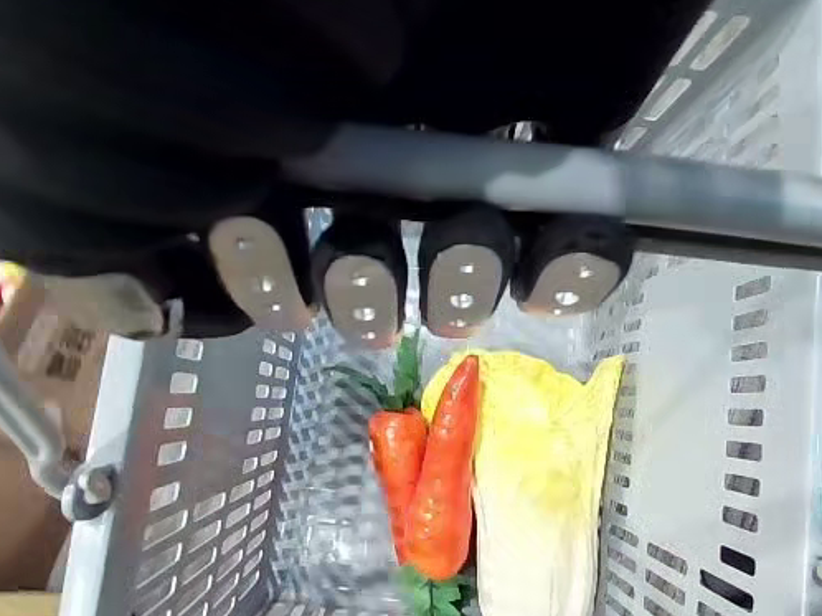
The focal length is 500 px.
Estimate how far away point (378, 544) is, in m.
0.336
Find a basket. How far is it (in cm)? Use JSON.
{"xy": [231, 597], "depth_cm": 26.9}
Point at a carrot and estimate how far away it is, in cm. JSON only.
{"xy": [441, 509], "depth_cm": 29.3}
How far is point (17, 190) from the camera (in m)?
0.055
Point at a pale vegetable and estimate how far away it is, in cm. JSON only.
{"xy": [543, 423], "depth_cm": 29.8}
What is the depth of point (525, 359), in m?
0.303
